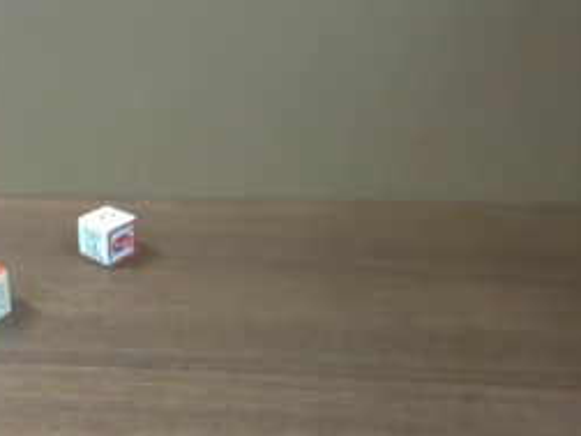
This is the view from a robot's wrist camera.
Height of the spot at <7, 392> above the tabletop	0.0 cm
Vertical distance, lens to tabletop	25.7 cm
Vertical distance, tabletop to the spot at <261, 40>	13.1 cm
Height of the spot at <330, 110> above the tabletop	7.6 cm
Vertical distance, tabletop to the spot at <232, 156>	3.5 cm
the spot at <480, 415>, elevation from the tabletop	0.0 cm
